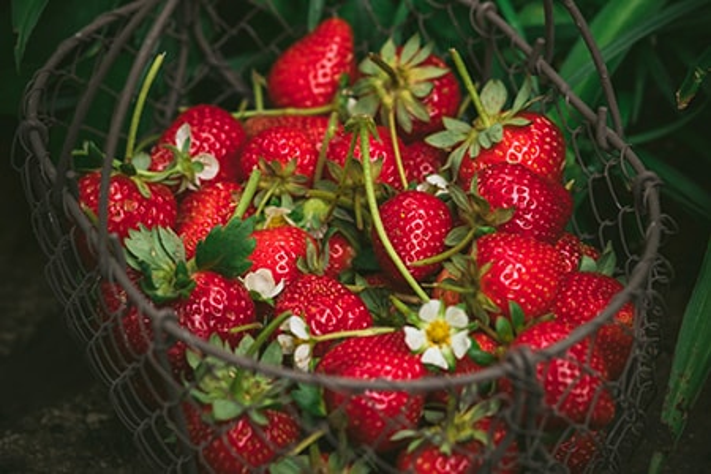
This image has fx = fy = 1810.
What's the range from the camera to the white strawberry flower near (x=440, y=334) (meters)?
0.571

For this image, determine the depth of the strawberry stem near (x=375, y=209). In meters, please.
0.603

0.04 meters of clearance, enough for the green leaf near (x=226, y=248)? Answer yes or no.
Yes.

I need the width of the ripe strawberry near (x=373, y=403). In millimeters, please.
36

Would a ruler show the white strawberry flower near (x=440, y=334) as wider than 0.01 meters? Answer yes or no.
Yes.

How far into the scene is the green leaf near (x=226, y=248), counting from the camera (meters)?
0.602

